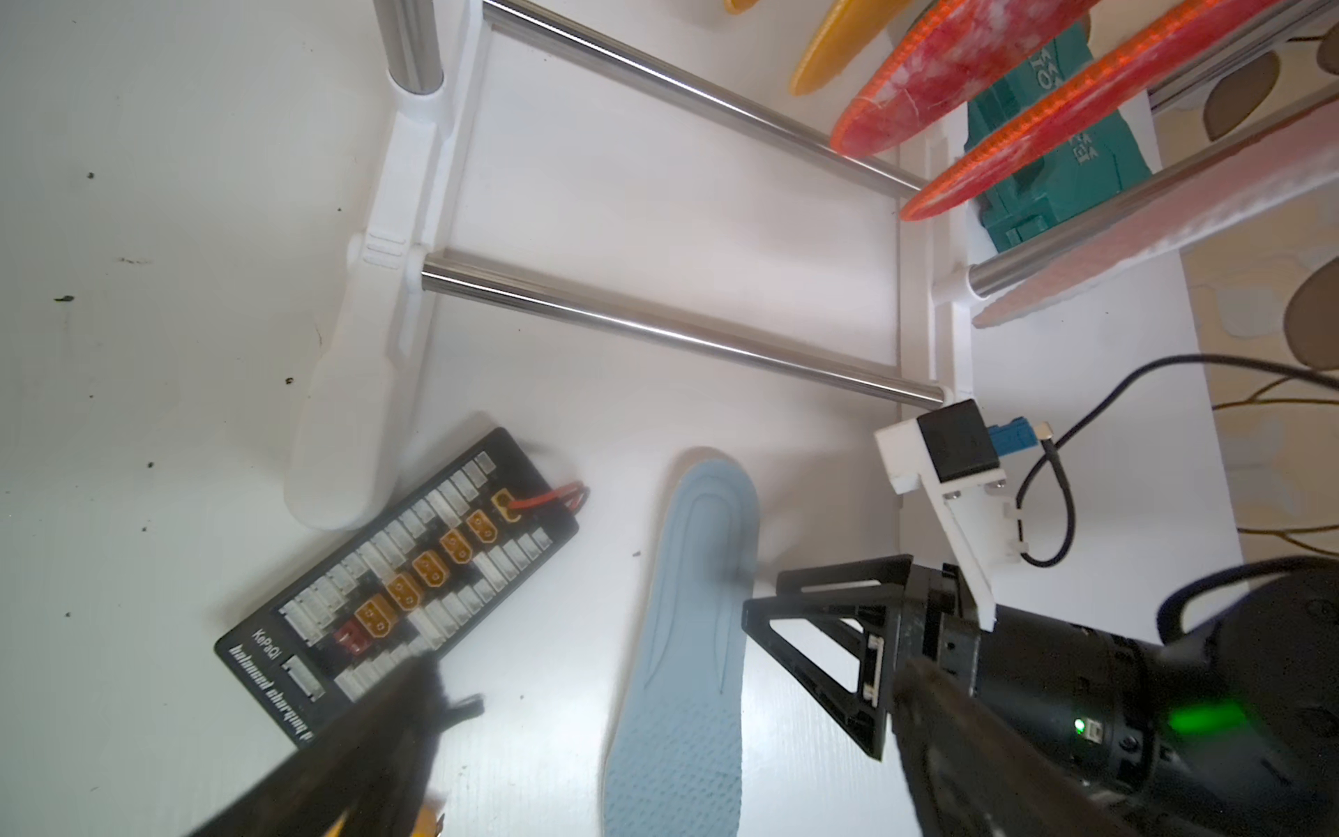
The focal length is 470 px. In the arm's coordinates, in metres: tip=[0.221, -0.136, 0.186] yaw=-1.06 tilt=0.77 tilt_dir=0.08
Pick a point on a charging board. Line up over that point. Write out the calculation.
Charging board: at (406, 589)
Going straight down, the gripper lands at: (548, 585)
Offset right in the picture: about -0.067 m
Offset up in the picture: about 0.003 m
Picture right, in the arm's axes = (cos(yaw), sin(yaw)) = (cos(-1.06), sin(-1.06)) = (0.489, -0.872)
Picture up, in the arm's axes = (-sin(yaw), cos(yaw)) = (0.872, 0.489)
Move = offset right * picture right + offset up * picture up = -0.067 * (0.489, -0.872) + 0.003 * (0.872, 0.489) = (-0.030, 0.060) m
Target = tip + move = (0.221, -0.136) + (-0.030, 0.060) = (0.191, -0.076) m
Length of the move = sqrt((-0.030)^2 + 0.060^2) = 0.067 m
Lined up already (within 0.02 m)? 0.067 >= 0.02, so no
